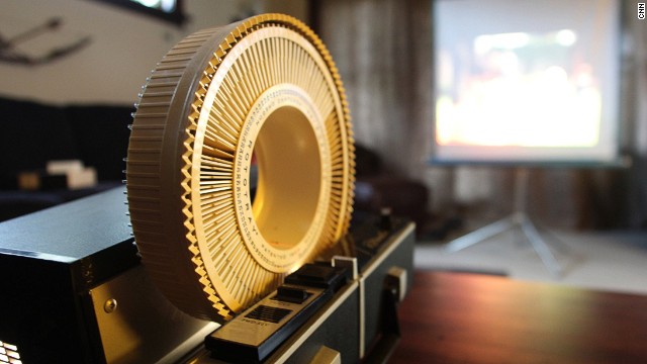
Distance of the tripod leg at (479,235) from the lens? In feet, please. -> About 13.9 ft from the camera.
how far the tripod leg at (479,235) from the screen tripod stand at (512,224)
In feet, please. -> I'd say 0.7 ft.
